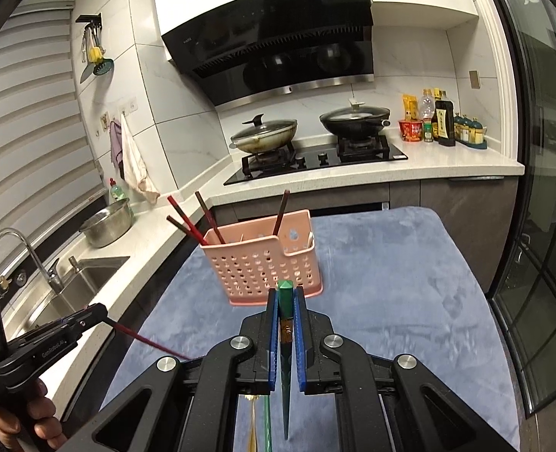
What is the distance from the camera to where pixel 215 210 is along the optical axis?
0.952m

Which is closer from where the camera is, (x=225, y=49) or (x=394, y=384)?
(x=394, y=384)

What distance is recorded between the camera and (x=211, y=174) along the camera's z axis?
1175 millimetres

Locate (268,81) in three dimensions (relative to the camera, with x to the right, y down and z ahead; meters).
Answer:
(-0.057, -0.749, 1.071)

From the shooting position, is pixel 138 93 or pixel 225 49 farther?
pixel 225 49

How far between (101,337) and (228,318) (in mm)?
313

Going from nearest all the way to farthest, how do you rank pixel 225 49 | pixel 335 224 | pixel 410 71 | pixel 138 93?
pixel 335 224 < pixel 138 93 < pixel 225 49 < pixel 410 71

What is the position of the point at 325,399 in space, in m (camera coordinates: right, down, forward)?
(0.062, 0.229, 0.249)

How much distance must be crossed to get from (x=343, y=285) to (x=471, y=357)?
0.886 feet

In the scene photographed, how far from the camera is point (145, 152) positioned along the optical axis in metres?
0.871

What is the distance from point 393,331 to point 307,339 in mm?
306

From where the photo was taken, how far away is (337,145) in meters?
1.143

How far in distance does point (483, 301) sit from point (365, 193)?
1.864ft

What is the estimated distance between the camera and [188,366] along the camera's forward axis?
0.068 meters

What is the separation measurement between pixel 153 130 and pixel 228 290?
762 millimetres

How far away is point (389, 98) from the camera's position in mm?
1064

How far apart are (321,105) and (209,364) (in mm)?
1342

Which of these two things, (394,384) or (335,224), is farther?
(335,224)

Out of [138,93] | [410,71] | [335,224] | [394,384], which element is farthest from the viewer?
[410,71]

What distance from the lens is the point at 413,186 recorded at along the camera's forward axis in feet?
2.413

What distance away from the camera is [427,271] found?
1.265 feet

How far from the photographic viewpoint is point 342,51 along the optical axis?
0.870m

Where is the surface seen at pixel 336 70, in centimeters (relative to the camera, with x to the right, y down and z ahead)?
(28.2, -78.2, 98.1)
